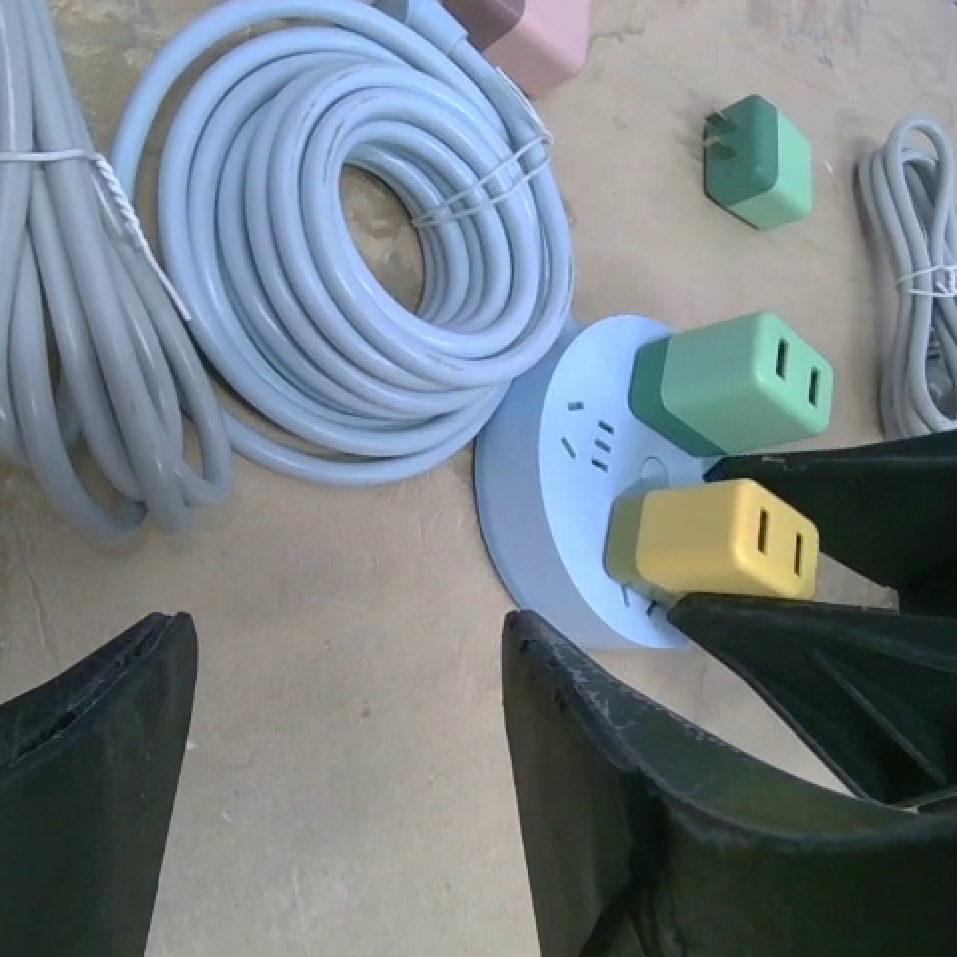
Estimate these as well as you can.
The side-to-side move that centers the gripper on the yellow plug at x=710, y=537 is 9.2cm right.
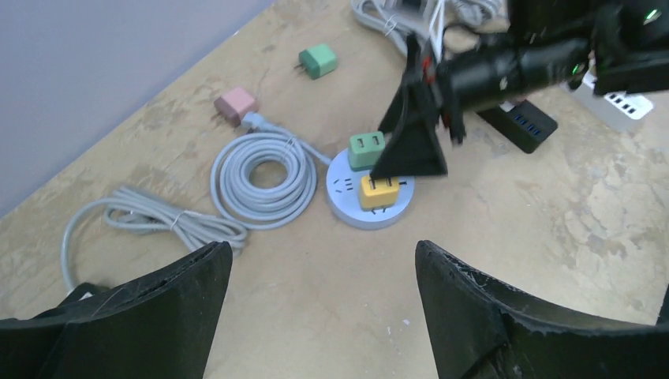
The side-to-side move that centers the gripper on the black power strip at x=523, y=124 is 26.0cm right.
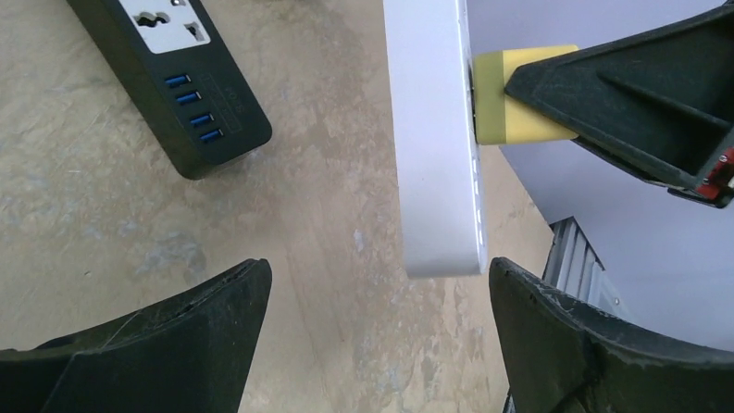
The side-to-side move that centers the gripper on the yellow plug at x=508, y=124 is 5.7cm right.
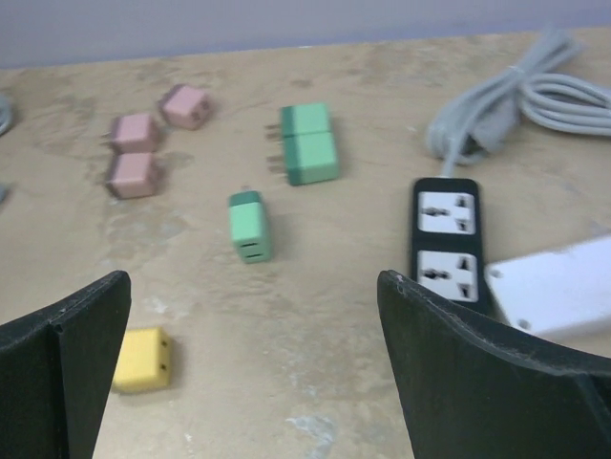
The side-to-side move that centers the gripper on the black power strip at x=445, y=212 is 13.3cm right.
